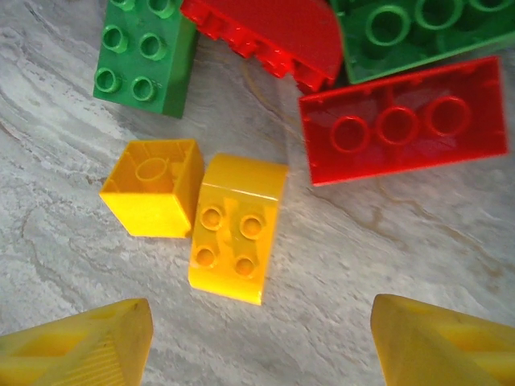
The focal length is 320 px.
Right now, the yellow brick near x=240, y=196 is 5 cm from the gripper tips.
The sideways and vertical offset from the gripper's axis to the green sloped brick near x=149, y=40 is 4 cm left and 7 cm up.
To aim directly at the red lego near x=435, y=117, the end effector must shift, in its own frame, up.
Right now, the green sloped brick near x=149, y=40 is 11 cm from the gripper tips.
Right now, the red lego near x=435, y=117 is 9 cm from the gripper tips.
